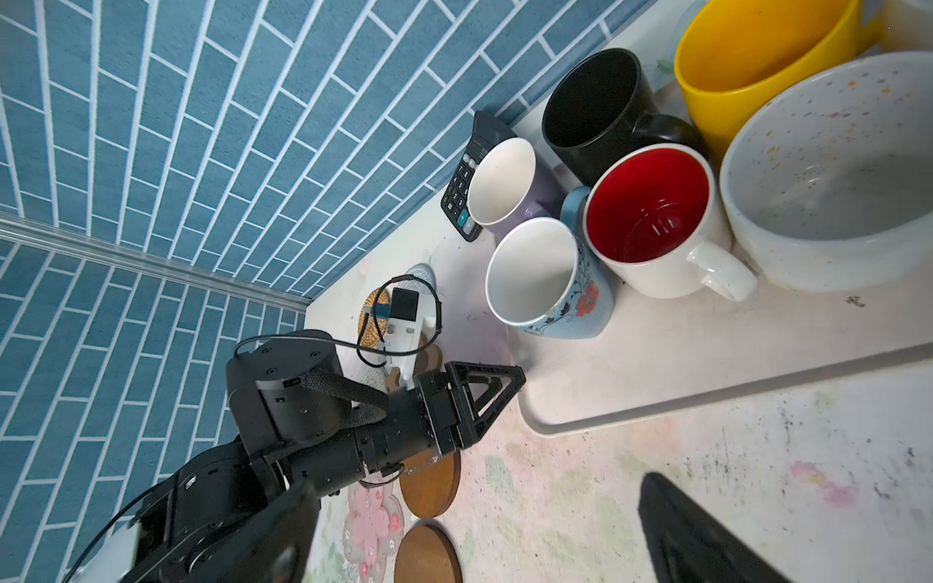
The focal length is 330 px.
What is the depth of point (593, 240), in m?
0.245
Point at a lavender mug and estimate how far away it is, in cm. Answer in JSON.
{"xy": [529, 191], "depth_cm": 30.2}
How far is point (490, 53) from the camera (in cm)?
42.9
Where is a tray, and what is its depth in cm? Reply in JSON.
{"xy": [695, 351], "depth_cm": 25.4}
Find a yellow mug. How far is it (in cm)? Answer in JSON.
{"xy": [753, 45], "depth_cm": 22.6}
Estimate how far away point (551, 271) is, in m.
0.306
